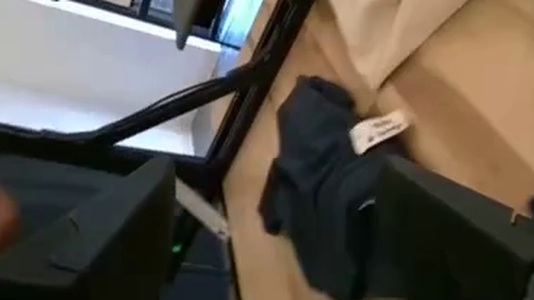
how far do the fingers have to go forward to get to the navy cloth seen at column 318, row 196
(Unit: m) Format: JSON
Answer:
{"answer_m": 0.263}
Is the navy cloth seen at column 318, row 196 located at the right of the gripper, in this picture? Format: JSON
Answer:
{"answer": true}
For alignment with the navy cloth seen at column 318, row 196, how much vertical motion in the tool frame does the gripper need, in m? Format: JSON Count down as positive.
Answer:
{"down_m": 0.174}
